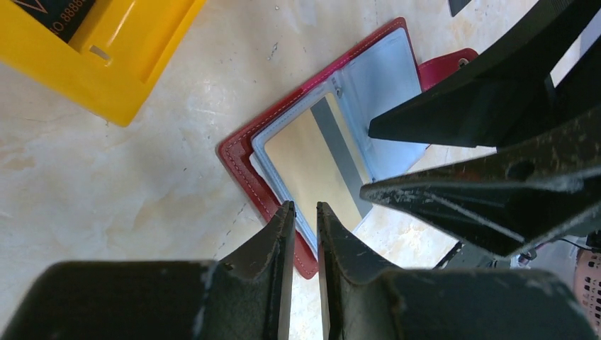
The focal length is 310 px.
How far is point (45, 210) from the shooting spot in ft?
0.365

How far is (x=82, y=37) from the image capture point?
0.077 meters

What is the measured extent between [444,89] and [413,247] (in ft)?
0.518

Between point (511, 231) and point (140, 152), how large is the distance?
166mm

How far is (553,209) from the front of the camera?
120 millimetres

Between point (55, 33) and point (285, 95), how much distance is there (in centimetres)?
9.9

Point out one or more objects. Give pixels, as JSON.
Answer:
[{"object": "dark card", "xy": [64, 13]}]

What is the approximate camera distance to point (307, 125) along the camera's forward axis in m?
0.168

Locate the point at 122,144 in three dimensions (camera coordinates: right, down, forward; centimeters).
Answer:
(-7.4, -1.0, 12.3)

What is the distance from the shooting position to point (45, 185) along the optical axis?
0.361 ft

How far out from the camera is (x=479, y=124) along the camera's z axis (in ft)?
0.564

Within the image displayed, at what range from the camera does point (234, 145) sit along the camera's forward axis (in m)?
0.152

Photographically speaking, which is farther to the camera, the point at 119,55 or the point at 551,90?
the point at 551,90

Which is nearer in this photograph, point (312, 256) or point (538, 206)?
point (538, 206)

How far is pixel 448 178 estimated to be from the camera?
13.2cm

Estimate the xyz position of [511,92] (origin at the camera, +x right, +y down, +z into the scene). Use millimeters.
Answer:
(103, -39, 151)

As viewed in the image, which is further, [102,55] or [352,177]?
[352,177]
